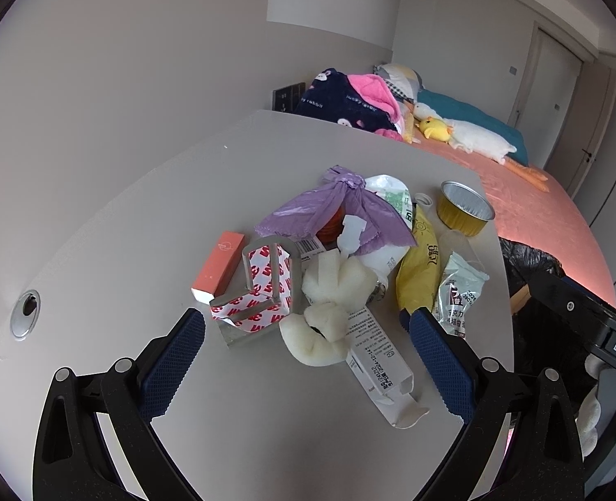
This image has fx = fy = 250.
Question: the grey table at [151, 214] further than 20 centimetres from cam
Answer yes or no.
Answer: yes

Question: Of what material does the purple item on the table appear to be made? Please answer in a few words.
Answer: Thin plastic film

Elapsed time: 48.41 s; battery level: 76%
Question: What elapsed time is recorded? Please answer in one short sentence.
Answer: The recorded elapsed time is 48.41 s.

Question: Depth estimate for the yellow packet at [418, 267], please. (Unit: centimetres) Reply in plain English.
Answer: 19.9 centimetres from the camera.

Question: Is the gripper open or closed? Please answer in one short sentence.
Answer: The gripper is open.

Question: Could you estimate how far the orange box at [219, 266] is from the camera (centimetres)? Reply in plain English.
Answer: About 18.8 centimetres.

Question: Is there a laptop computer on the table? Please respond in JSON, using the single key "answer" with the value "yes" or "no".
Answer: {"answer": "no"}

